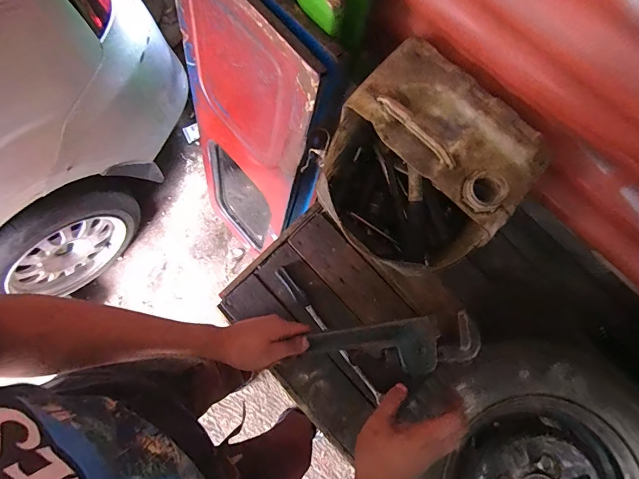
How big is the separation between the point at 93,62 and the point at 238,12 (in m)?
0.518

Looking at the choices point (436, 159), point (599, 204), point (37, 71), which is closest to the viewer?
point (436, 159)

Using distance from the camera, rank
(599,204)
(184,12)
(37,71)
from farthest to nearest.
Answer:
(37,71), (184,12), (599,204)

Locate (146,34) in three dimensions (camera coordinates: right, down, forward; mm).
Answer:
(-457, -542, 975)

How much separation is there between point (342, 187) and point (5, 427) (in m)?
0.626

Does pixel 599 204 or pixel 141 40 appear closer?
pixel 599 204

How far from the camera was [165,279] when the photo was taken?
5.047 ft

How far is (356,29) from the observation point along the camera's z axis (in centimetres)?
61.2

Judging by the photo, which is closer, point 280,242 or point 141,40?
point 280,242

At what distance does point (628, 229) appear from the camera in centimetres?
59.8

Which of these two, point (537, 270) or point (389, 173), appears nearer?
point (389, 173)

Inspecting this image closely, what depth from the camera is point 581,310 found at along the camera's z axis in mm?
810

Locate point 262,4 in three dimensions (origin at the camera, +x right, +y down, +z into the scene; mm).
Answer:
(-79, -329, 517)

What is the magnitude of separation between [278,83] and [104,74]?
0.591 metres

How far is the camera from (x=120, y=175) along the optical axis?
1194 mm

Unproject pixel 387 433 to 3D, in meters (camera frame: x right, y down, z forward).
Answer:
(0.077, 0.220, 0.419)

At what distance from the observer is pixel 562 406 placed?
637 millimetres

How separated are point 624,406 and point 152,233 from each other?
157.4cm

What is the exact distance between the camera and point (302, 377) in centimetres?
75.3

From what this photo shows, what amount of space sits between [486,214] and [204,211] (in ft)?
4.200

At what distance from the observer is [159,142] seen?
1.247 m

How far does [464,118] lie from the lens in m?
0.525

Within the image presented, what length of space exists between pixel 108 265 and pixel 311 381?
114.2cm
